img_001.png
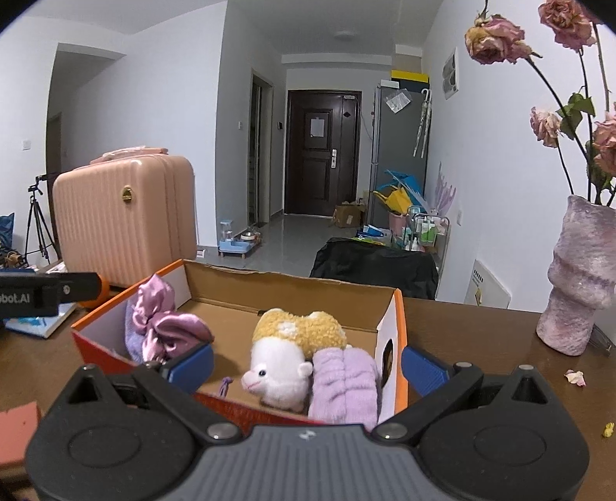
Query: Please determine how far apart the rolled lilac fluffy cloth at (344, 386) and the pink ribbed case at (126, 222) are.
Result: 16.0 in
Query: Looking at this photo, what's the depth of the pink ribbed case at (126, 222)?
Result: 15.8 in
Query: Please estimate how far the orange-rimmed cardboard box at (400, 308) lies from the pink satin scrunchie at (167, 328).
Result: 9.8 in
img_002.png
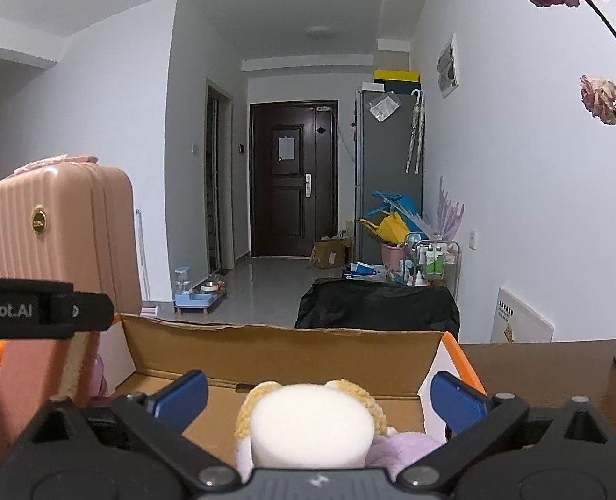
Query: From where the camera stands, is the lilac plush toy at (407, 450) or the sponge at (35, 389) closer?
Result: the sponge
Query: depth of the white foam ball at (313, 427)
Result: 5.7 in
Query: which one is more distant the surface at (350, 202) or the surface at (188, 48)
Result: the surface at (350, 202)
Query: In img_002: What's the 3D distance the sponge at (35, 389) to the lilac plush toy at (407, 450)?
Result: 7.8 in
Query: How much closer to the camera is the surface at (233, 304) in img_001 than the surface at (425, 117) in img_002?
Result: 84.5 in
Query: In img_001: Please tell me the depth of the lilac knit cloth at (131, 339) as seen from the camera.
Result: 10.3 in
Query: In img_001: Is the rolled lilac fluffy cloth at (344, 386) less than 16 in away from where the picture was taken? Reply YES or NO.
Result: YES
